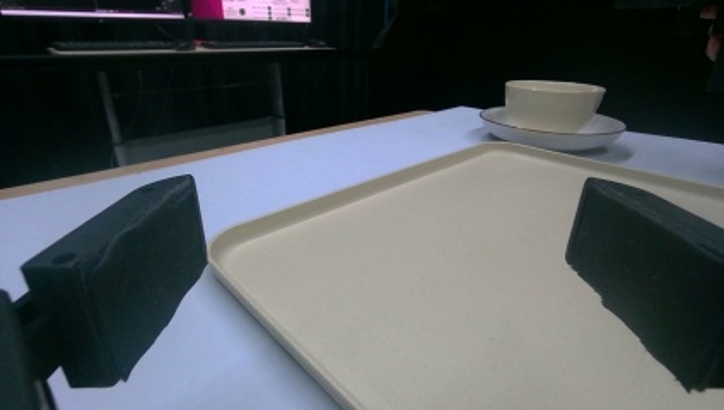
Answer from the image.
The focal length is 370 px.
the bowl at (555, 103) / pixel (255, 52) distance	1.005 m
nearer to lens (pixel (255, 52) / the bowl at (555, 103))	The bowl at (555, 103)
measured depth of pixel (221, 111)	1.881 m
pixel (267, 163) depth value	0.419 m
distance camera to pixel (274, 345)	0.178 m
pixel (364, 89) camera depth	2.002 m
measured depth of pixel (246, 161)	0.422 m
